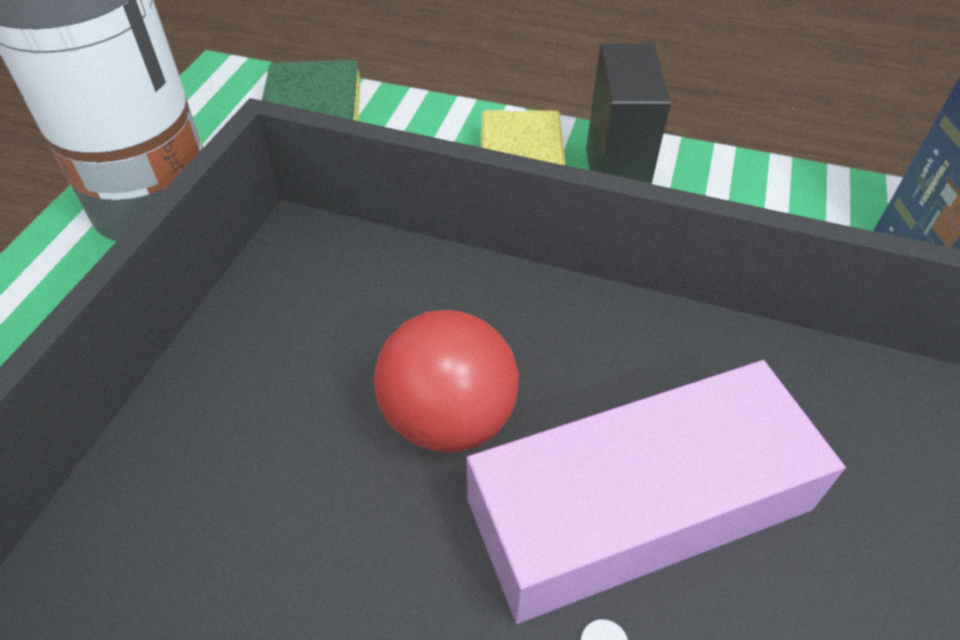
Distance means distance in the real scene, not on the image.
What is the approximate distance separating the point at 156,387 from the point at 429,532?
7.17 inches

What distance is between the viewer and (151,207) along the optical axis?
0.419m

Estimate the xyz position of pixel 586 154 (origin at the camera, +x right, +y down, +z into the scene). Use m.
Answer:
(0.081, -0.126, 0.569)

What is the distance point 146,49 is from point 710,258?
348 mm

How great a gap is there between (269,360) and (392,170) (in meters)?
0.141

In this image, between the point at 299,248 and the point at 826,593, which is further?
the point at 299,248

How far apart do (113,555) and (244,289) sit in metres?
0.177

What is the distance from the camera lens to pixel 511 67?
6.577ft

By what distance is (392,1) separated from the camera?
222.9cm

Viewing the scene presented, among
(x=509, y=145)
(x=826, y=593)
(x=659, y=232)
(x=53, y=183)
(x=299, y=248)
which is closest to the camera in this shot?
(x=826, y=593)

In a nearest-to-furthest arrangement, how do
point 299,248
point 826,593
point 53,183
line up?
point 826,593 < point 299,248 < point 53,183

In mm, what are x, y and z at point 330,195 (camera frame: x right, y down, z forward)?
(-102, -85, 510)

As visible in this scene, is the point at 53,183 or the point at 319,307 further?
the point at 53,183

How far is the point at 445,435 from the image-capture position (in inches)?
14.22

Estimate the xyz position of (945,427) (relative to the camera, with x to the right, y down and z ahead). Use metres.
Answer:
(0.257, 0.059, 0.413)

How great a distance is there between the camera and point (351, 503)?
382 mm

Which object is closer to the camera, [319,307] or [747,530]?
[747,530]

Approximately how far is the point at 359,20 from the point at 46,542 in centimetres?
204.2

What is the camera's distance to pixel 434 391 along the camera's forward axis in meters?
0.350

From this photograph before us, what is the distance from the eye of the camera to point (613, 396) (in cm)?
42.5

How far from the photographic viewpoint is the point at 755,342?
0.450 meters

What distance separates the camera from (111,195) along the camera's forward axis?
1.551ft

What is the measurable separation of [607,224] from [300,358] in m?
0.199
